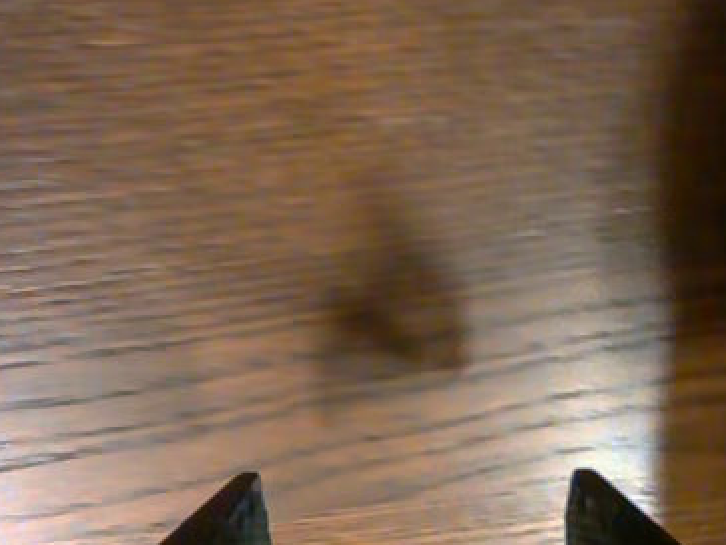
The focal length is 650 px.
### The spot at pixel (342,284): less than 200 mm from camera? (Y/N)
Y

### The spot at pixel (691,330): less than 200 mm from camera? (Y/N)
Y

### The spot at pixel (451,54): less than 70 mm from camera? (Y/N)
N

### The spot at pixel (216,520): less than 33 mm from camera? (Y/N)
N

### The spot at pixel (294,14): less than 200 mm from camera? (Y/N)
Y

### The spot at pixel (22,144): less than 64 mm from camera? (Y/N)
N

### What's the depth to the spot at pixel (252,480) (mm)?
93

